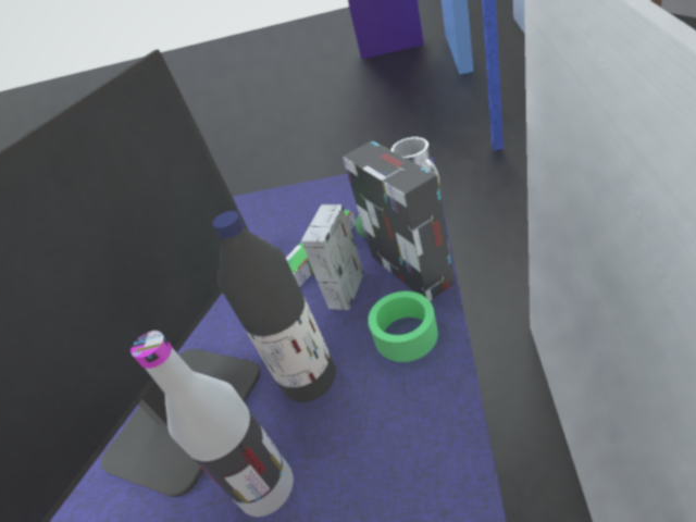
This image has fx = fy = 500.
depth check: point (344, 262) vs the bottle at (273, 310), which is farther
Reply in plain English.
That's point (344, 262).
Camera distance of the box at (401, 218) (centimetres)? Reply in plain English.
The camera is 72.7 cm from the box at (401, 218).
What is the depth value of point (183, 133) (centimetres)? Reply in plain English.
71.6 cm.
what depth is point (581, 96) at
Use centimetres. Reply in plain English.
Roughly 70.4 cm from the viewpoint.
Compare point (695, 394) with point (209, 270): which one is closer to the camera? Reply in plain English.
The nearer one is point (695, 394).
